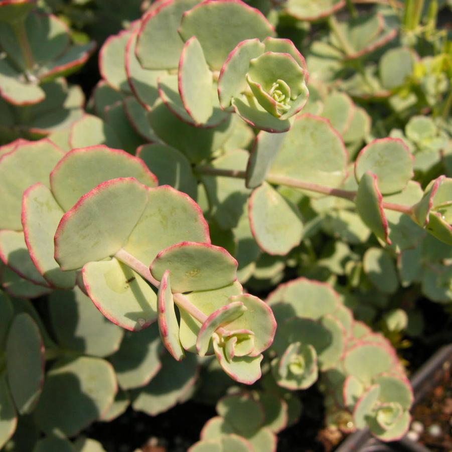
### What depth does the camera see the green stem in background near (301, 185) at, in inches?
8.3 inches.

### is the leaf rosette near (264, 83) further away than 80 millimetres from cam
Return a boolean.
True

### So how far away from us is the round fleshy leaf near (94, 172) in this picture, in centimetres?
18.4 centimetres.

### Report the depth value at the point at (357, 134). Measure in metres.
0.280 metres.

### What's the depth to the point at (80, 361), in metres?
0.236 metres.

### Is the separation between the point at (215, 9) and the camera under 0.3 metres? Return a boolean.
True

